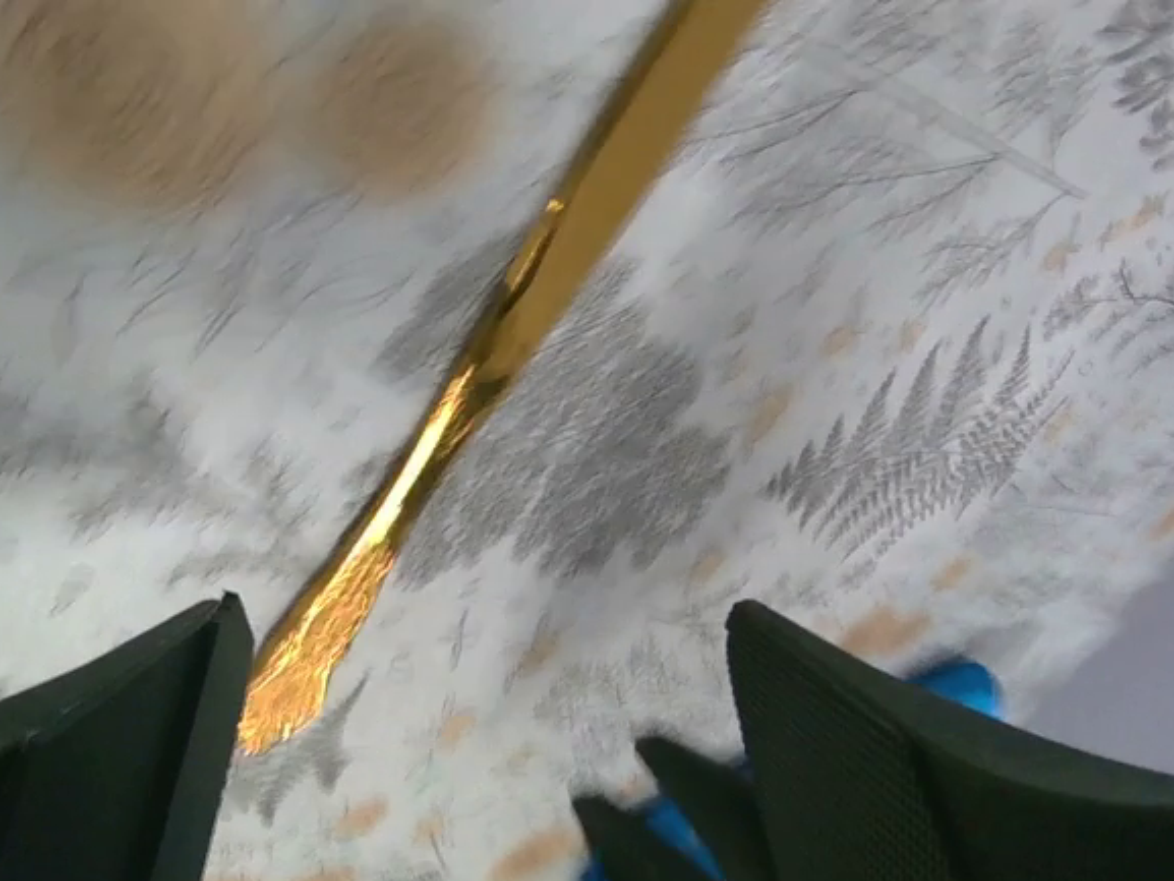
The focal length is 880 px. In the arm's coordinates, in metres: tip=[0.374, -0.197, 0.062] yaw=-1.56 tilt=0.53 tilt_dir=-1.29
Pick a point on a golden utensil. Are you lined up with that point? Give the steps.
Golden utensil: at (690, 45)
Where the gripper would land: (368, 450)
Gap right in the image ≈ 0.068 m
Gap up in the image ≈ 0.069 m
Image right, in the arm's axes = (cos(yaw), sin(yaw)) = (cos(-1.56), sin(-1.56)) = (0.011, -1.000)
Image up, in the arm's axes = (-sin(yaw), cos(yaw)) = (1.000, 0.011)
Move = gap right · image right + gap up · image up = 0.068 · (0.011, -1.000) + 0.069 · (1.000, 0.011) = (0.070, -0.067) m
Target = tip + move = (0.374, -0.197) + (0.070, -0.067) = (0.444, -0.264) m
Length of the move = √(0.070² + (-0.067)²) = 0.097 m
Lined up (within 0.02 m)? 0.097 ≥ 0.02, so no
